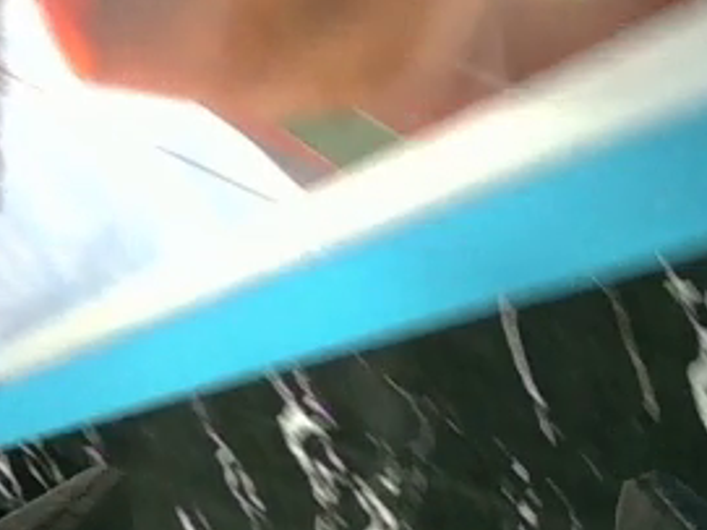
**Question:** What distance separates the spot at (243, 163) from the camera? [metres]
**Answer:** 0.250 meters

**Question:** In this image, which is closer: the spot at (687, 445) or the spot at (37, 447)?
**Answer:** The spot at (687, 445)

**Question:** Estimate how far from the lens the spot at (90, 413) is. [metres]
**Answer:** 0.361 meters

